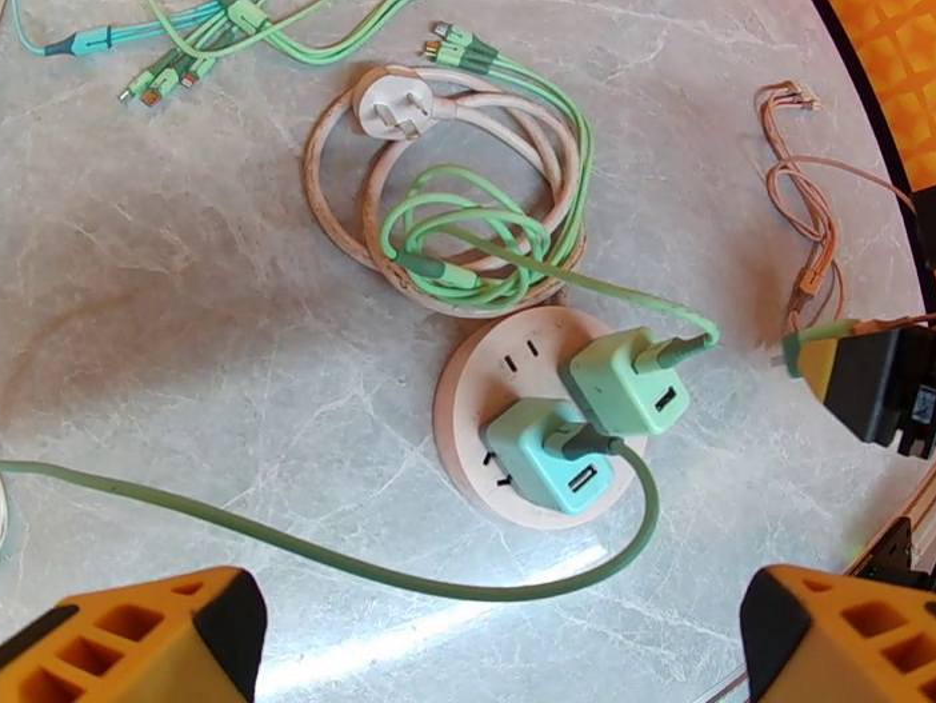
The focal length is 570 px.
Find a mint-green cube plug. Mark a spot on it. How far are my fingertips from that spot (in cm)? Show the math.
Where the fingertips would meet: pixel (507, 595), depth ≈ 9.0 cm
Mint-green cube plug: pixel (624, 380), depth ≈ 20.9 cm
Forward = object depth - fingertip depth = 20.9 - 9.0 = 11.9 cm
Right of the fingertips ≈ 4.7 cm
Down from the fingertips ≈ -2.5 cm
Straight-line distance = √(forward² + right² + down²) = √(11.9² + 4.7² + (-2.5)²) = 13.0 cm
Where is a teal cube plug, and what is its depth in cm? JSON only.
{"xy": [547, 458], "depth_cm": 22.1}
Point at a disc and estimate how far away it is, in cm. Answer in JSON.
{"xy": [491, 371], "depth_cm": 25.4}
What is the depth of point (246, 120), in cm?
23.9
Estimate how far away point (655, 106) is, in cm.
33.8
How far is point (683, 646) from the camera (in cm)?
28.9
